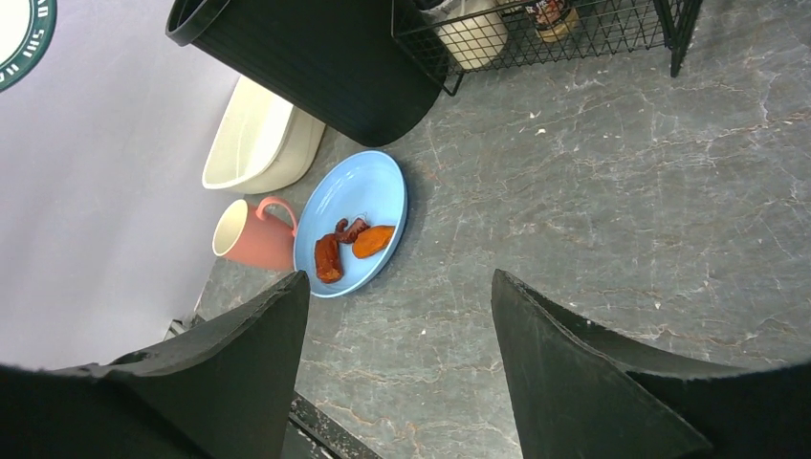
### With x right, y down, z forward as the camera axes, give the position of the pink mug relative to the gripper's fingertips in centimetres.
(-19.5, -0.7, 39.4)

